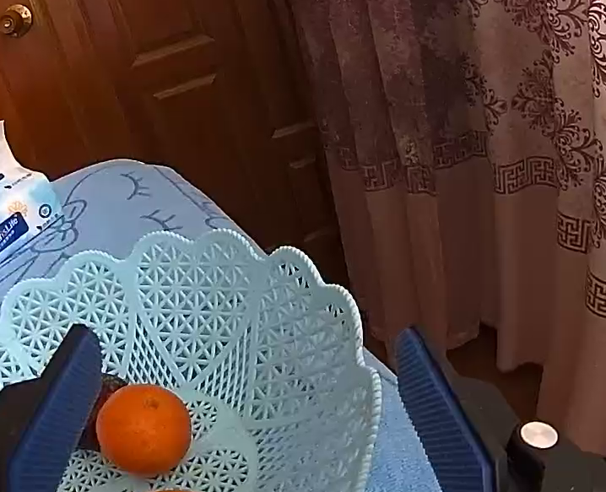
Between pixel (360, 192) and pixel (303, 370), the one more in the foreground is pixel (303, 370).
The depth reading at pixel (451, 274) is 91 cm.
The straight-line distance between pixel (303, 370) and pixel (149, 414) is 6 cm.
